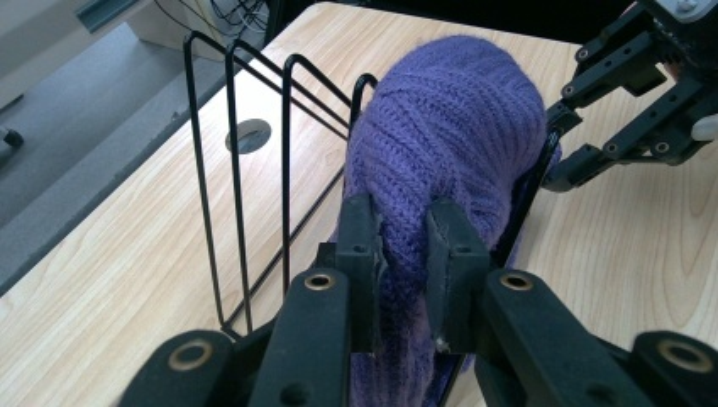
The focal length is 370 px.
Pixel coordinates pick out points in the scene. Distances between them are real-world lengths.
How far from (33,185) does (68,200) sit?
0.605ft

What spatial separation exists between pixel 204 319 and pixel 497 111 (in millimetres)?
253

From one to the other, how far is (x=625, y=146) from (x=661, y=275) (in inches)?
4.50

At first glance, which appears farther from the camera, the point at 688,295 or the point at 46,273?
the point at 46,273

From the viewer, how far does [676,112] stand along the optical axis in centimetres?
17.9

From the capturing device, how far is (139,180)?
366mm

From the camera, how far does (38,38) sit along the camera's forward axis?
0.980 metres

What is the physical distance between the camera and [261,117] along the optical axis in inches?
15.39

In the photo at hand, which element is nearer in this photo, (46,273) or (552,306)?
(552,306)

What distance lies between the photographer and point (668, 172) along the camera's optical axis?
0.938 feet

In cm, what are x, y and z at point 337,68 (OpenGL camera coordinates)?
(-2.5, 15.3, -41.8)

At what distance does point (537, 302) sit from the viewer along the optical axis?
63mm

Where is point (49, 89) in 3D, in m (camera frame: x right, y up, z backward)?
(-1.307, 0.484, -1.539)

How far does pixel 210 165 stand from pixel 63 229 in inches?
42.21

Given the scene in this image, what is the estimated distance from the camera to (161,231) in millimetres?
327

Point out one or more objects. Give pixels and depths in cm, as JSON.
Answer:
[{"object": "hat", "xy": [458, 128], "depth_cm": 10.8}]

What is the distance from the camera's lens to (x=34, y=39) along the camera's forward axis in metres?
0.977

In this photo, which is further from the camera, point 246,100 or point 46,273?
point 246,100
